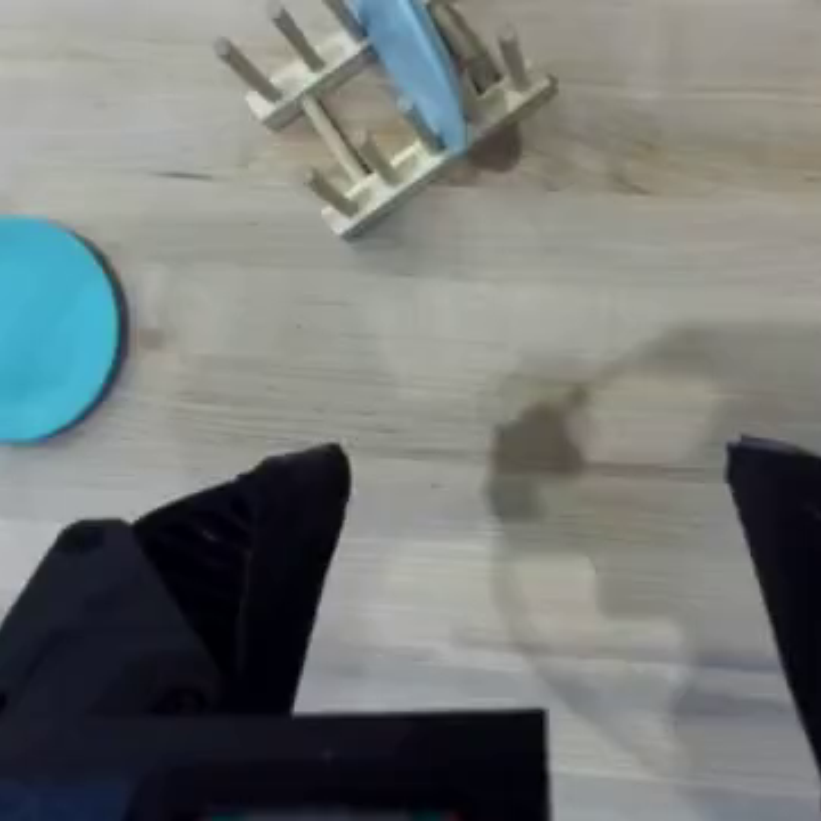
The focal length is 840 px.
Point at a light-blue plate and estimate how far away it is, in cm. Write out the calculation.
Position in the image: (12, 329)
Edges: (14, 217), (14, 441)
Span in the image = 441 - 217 = 224 px
Real span ~ 11.5 cm
Depth = focal length * real span / span in the image = 840 * 11.5 / 224 = 43.1 cm
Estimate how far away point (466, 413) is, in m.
0.412
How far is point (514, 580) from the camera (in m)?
0.409
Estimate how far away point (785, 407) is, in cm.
39.7
